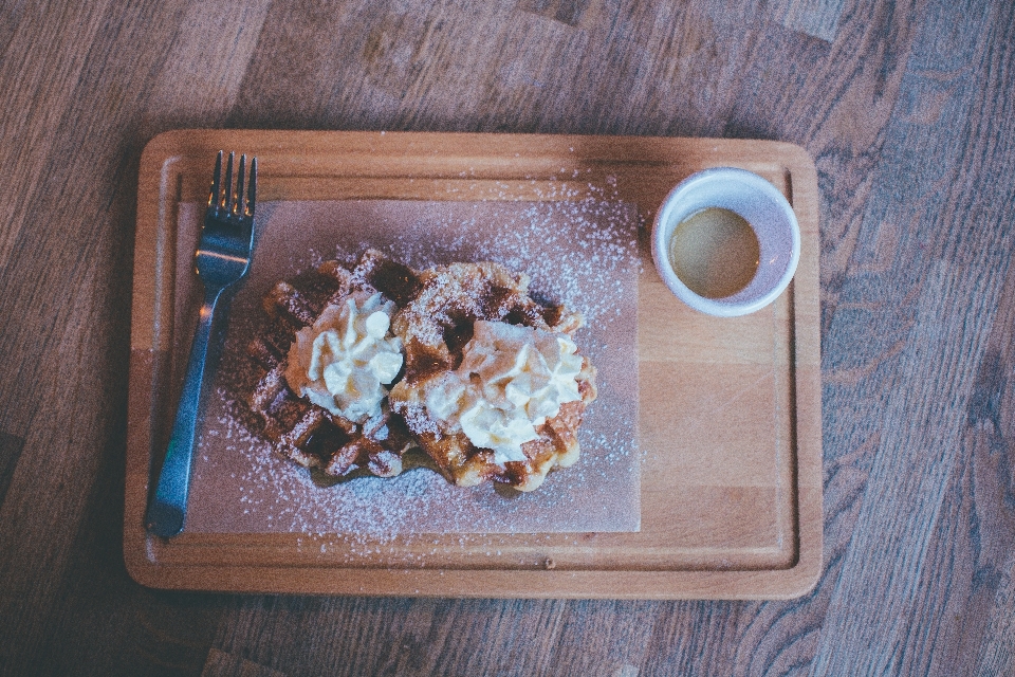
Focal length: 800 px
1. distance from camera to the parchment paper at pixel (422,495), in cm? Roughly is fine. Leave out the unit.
41
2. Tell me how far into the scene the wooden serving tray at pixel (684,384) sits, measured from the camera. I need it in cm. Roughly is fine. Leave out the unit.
42
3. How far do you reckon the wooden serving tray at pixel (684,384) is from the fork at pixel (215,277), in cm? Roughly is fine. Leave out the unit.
25
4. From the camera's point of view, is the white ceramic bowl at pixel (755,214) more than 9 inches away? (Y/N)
Y.
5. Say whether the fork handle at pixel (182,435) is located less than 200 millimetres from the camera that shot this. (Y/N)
N.
